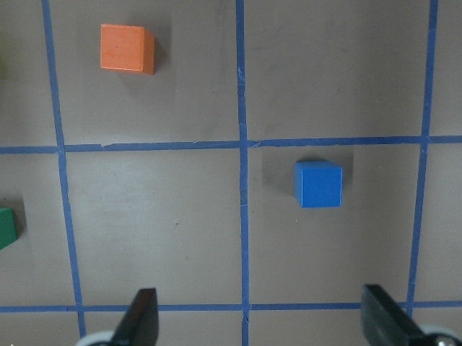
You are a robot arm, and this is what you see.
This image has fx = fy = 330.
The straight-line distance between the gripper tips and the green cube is 44 centimetres.
